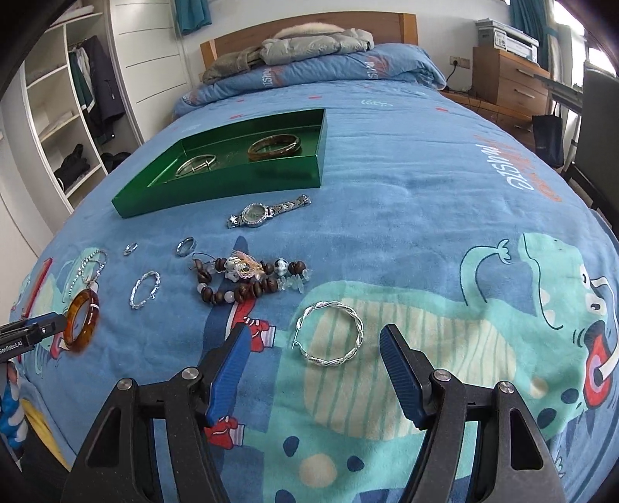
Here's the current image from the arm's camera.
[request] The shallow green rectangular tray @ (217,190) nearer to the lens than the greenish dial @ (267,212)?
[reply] no
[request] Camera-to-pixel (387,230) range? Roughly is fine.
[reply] 17 centimeters
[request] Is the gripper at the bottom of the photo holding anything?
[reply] No, its jaws are open and empty.
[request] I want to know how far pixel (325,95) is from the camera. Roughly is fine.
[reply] 63 centimeters
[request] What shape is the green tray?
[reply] The green tray is rectangular.
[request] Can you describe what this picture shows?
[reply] A robot gripper is open over a bed with a blue cartoon-print cover, where bracelets, rings, a watch and a green tray holding bangles are laid out.
